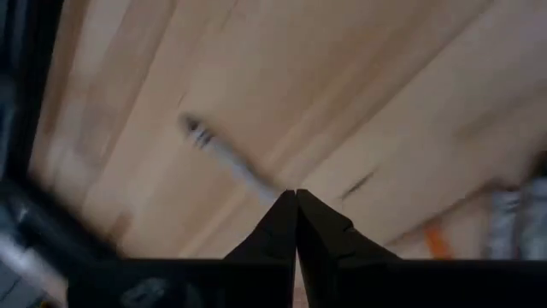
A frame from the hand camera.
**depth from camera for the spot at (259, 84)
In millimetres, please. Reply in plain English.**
I'd say 145mm.

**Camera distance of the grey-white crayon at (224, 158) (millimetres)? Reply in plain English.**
Somewhere near 171mm.

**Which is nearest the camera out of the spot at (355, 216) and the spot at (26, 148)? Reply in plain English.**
the spot at (355, 216)

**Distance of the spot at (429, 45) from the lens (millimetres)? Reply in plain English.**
Its depth is about 115mm.

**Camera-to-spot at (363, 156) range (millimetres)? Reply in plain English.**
Somewhere near 143mm.

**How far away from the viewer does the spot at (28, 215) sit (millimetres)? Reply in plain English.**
243mm, roughly.

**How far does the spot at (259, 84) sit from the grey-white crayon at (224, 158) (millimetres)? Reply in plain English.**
Around 52mm, point to point.

